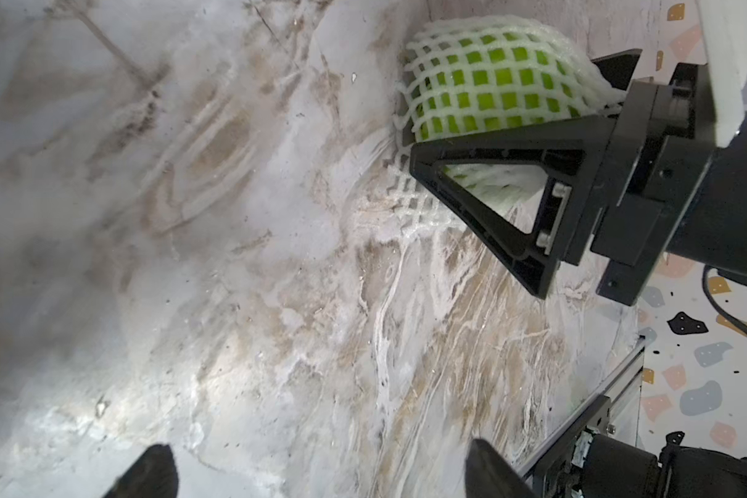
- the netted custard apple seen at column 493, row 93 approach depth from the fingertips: 13.2 centimeters
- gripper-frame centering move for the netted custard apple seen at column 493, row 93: 7.8 centimeters to the right; 5.4 centimeters up
